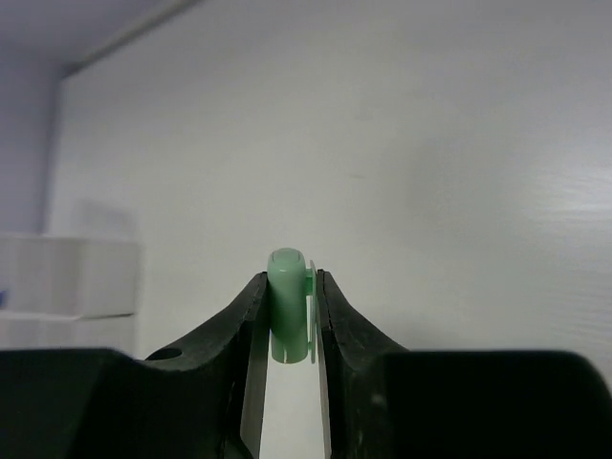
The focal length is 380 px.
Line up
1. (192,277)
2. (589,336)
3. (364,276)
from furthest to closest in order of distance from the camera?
(192,277) → (364,276) → (589,336)

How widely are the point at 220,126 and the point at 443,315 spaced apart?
0.993 ft

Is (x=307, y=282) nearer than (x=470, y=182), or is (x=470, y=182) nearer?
(x=307, y=282)

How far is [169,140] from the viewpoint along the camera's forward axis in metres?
0.475

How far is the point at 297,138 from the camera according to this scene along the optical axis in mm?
350

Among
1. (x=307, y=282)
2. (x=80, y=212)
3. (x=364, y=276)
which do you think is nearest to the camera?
(x=307, y=282)

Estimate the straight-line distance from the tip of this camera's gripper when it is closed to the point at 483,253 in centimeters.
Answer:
15.5

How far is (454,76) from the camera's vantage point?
0.880 feet

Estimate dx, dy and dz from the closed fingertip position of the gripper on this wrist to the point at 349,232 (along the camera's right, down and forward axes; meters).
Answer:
(0.039, -0.019, 0.159)

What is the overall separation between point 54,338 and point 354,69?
451 mm

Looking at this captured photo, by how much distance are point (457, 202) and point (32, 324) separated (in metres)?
0.511

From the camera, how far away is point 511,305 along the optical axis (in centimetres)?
23.5

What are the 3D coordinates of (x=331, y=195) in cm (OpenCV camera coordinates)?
(2.0, -3.1, 32.2)

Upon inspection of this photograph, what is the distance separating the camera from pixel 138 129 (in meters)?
0.524

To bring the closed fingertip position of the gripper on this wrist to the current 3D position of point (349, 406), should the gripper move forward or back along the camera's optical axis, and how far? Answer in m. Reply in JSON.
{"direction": "back", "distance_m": 0.096}

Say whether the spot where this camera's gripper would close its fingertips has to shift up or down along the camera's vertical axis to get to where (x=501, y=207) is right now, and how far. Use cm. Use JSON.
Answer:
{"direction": "up", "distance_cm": 3.5}

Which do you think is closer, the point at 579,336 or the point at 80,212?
the point at 579,336

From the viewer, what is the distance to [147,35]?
1.749 feet

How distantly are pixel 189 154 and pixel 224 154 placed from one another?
0.203 ft

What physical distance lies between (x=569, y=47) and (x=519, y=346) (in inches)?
7.31

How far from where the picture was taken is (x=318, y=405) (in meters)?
0.311

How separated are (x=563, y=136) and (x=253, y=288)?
21.4 centimetres

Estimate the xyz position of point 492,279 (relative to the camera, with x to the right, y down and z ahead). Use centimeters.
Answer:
(11.9, 3.1, 24.2)

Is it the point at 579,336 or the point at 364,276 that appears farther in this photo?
the point at 364,276

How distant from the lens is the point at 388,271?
286 millimetres

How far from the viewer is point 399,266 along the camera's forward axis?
0.921ft

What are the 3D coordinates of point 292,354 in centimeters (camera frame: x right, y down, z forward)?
(-0.6, 4.7, 14.6)
